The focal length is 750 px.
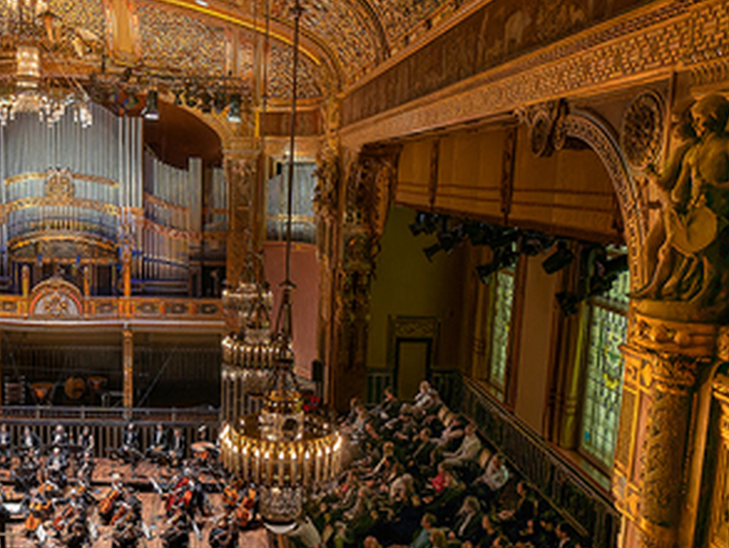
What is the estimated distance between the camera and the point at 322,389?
13916 mm

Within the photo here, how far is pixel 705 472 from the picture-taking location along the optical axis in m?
3.22

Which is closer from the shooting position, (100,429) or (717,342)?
(717,342)

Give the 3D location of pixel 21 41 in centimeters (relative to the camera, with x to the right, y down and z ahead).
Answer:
(-470, -317, 965)

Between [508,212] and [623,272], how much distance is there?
218cm

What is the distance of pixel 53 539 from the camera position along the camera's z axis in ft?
37.3

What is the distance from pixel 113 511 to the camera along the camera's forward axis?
40.3 feet

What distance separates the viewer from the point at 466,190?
918cm

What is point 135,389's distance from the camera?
1707 cm

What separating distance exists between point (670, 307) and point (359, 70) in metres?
8.71

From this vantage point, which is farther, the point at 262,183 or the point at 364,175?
the point at 262,183

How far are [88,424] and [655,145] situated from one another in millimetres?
14820

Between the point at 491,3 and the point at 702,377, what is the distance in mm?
3540

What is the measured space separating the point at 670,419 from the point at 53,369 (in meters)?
16.5

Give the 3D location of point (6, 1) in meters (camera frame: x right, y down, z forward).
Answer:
(-6.10, -4.63, 11.98)

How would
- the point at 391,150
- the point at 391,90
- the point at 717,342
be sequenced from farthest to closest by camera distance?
the point at 391,150 > the point at 391,90 > the point at 717,342

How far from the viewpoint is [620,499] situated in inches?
147

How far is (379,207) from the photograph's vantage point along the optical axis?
1198 centimetres

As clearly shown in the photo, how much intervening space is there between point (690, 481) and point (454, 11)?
14.9 feet

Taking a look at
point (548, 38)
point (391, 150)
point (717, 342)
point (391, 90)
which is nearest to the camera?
point (717, 342)

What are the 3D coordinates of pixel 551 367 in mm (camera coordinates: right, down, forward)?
(2421, 1262, 10675)

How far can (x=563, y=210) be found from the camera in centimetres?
726

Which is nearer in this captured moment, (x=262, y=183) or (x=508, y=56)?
(x=508, y=56)
